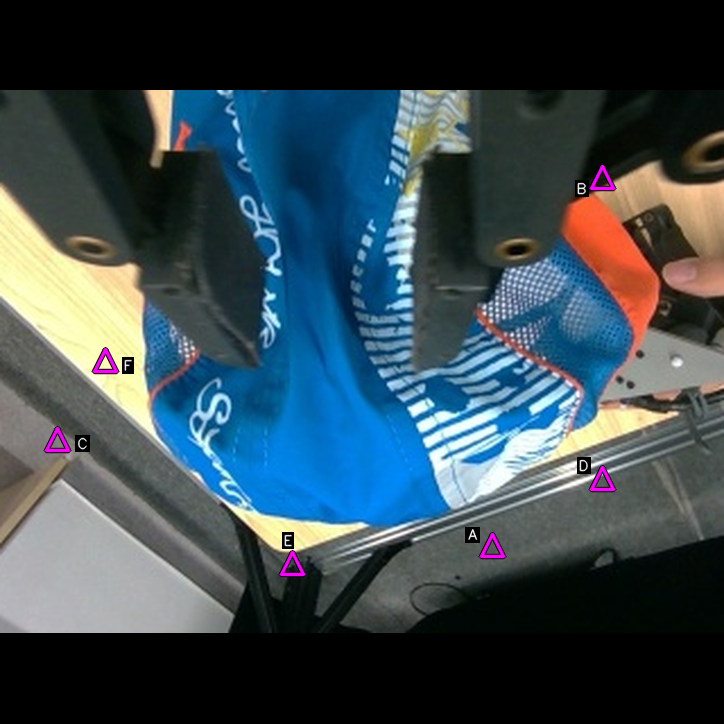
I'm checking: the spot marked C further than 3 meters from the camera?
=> No
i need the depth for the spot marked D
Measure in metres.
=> 1.29
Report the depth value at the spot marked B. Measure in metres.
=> 0.07
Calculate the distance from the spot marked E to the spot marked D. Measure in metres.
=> 0.99
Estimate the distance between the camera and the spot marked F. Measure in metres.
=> 0.47
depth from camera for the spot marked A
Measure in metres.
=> 1.48
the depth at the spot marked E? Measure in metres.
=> 1.60
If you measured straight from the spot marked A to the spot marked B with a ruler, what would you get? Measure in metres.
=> 1.58
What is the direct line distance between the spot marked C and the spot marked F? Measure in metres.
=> 1.12
